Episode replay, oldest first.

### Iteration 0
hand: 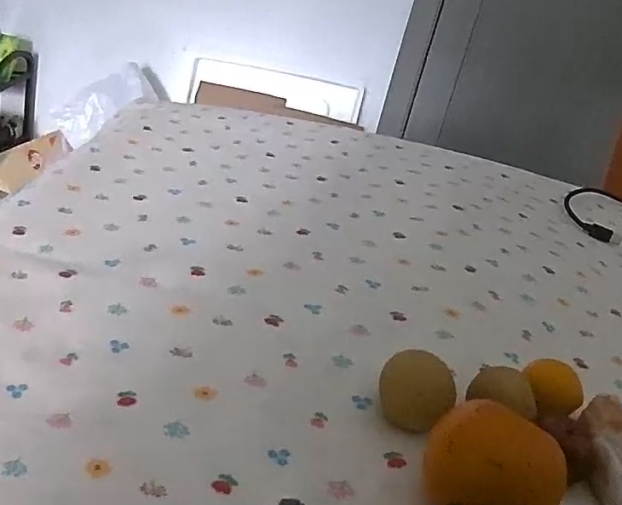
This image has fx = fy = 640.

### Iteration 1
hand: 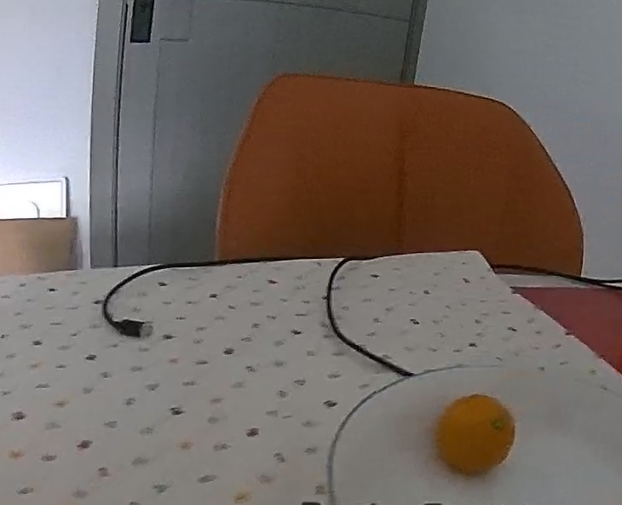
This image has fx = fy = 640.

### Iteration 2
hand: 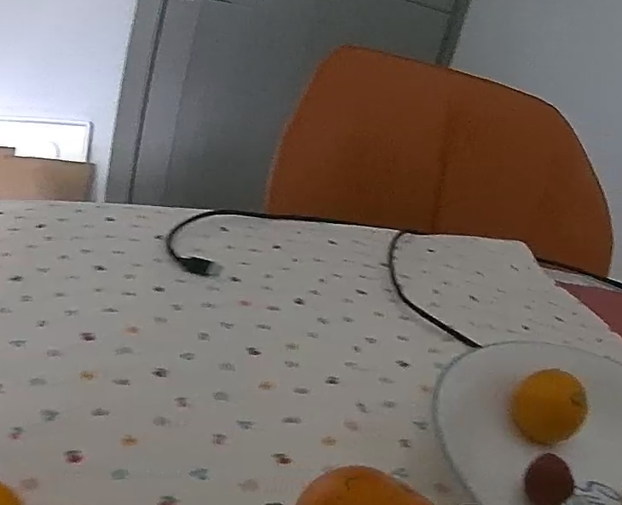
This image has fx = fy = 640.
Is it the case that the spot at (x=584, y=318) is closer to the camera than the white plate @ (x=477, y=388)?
no
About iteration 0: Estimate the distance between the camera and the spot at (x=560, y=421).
0.20 m
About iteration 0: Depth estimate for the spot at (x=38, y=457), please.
0.16 m
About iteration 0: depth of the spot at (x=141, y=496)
0.16 m
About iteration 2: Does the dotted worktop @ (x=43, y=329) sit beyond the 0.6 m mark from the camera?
no
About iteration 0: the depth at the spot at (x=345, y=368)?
0.23 m
